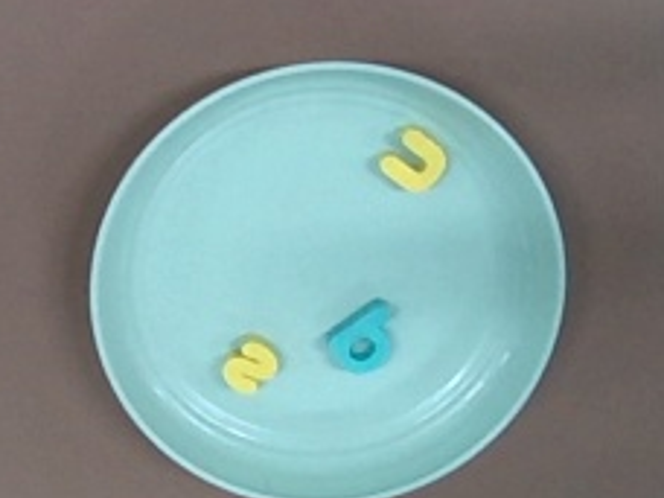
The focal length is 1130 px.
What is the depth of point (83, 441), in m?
0.51
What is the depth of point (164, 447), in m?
0.48
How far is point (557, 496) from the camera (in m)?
0.52
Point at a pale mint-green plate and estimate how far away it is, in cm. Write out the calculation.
Position in the image: (257, 222)
Edges: (91, 283), (563, 283)
Apparent size = 563 - 91 = 472 px
True size ~ 19.7 cm
Depth = focal length * true size / apparent size = 1130 * 19.7 / 472 = 47.2 cm
